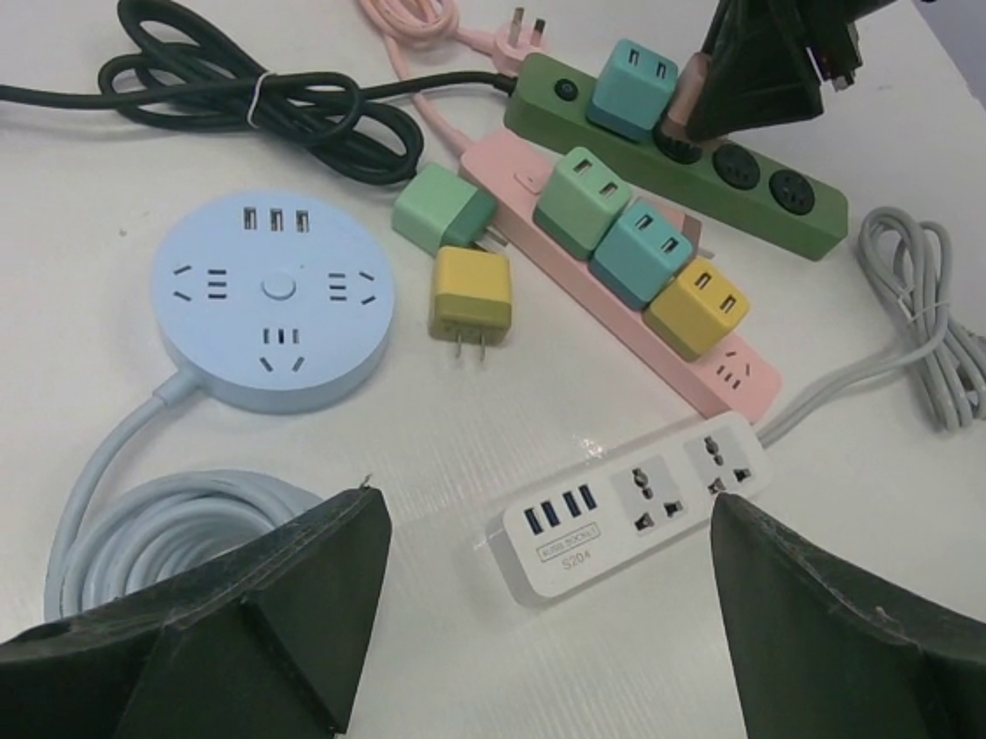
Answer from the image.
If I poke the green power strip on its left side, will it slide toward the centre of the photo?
No.

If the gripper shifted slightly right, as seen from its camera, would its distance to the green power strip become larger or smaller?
Smaller.

